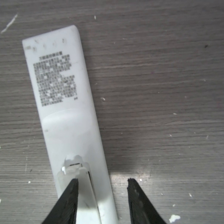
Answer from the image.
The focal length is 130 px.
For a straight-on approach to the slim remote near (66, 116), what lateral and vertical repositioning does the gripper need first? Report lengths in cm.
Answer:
3.0 cm to the left, 3.8 cm up.
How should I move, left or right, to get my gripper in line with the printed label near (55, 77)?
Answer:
Left.
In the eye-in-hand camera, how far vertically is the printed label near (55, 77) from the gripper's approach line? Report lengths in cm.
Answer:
6.5 cm up.
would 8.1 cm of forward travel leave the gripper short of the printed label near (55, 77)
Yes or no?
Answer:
No.
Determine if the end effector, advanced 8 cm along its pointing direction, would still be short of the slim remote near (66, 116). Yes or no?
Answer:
No.
